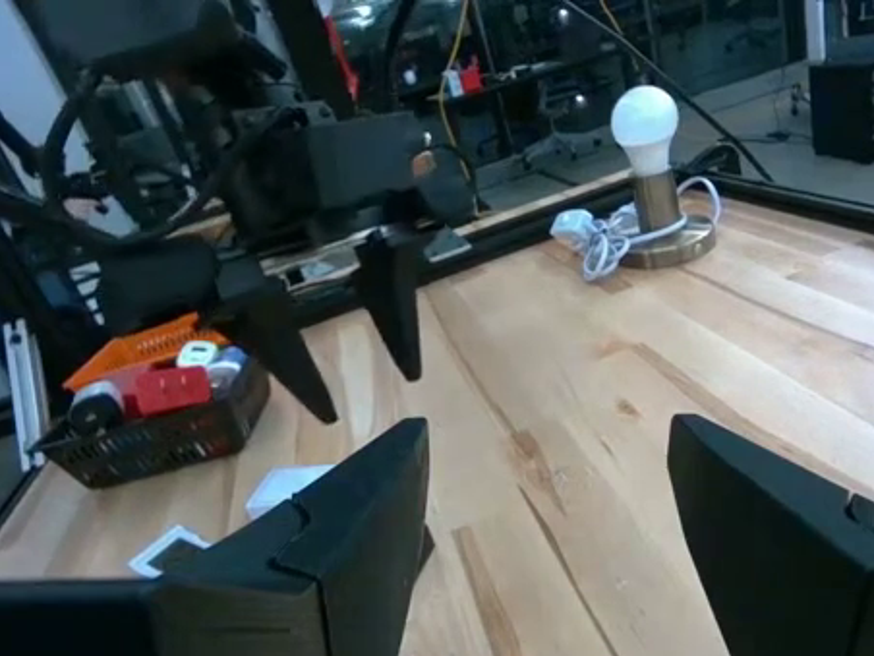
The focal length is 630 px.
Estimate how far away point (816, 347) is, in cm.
39.9
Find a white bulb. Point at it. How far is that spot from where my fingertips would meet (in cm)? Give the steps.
Where the fingertips would meet: pixel (564, 451), depth ≈ 10.9 cm
White bulb: pixel (646, 109), depth ≈ 57.5 cm
Ahead = object depth − fingertip depth = 57.5 − 10.9 = 46.6 cm
Right of the fingertips ≈ 12.0 cm
Down from the fingertips ≈ -23.2 cm
Total distance = √(ahead² + right² + down²) = √(46.6² + 12.0² + (-23.2)²) = 53.4 cm
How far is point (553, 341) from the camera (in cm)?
50.4
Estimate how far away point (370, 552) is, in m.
0.074
